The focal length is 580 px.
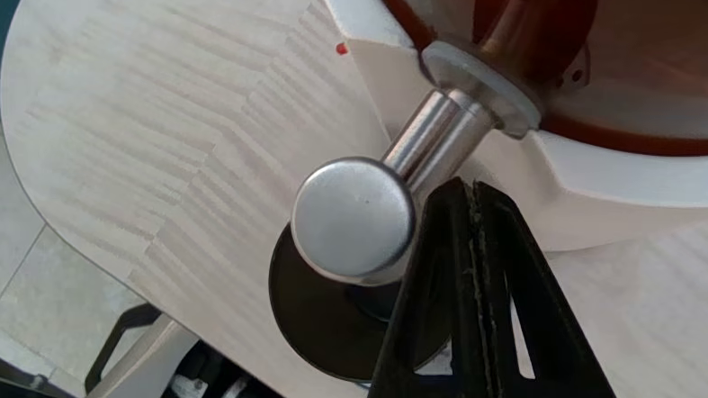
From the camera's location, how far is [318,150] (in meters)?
0.382

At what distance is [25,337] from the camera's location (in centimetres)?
120.8

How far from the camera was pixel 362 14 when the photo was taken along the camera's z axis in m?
0.140

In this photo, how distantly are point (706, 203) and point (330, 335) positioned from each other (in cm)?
13.8

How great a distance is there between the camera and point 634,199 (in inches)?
5.14

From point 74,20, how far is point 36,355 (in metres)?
0.981

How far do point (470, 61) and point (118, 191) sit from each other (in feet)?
1.137

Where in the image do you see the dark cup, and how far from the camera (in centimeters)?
(322, 322), 21.9 centimeters

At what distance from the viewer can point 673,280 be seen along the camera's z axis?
32.3 centimetres

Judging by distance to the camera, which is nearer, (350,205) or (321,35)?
(350,205)

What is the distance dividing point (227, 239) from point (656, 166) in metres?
0.304

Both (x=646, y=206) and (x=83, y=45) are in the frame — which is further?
(x=83, y=45)

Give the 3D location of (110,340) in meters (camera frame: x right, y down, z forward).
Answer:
(-0.389, 0.228, 0.965)

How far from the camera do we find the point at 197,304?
0.389m

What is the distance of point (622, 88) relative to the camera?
0.352 feet

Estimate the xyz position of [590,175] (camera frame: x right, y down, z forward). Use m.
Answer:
(0.056, -0.006, 0.132)

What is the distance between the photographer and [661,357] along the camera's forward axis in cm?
32.0

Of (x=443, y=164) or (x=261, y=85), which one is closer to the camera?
(x=443, y=164)
